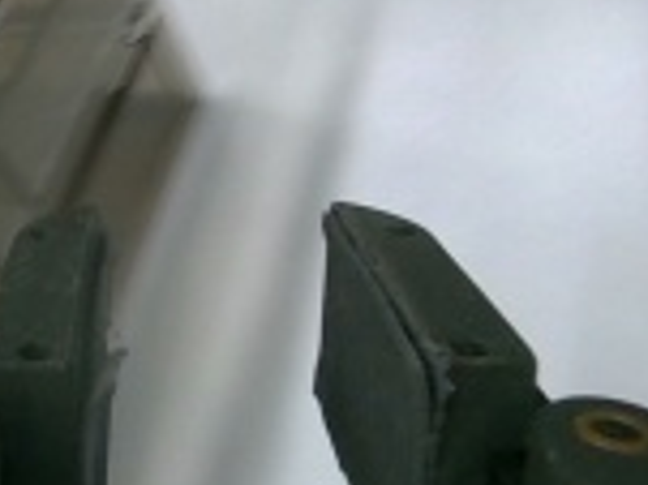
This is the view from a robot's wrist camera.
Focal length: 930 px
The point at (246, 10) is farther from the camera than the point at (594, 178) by 4.9 cm.
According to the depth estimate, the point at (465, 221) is 21.6 cm from the camera.
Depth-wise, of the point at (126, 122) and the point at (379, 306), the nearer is the point at (379, 306).
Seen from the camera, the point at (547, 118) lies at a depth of 22.7 cm.
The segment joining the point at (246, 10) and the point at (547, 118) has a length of 8.9 cm.
